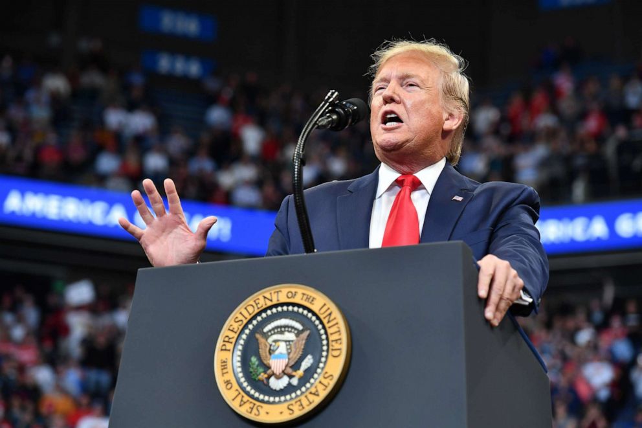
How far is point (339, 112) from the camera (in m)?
1.852
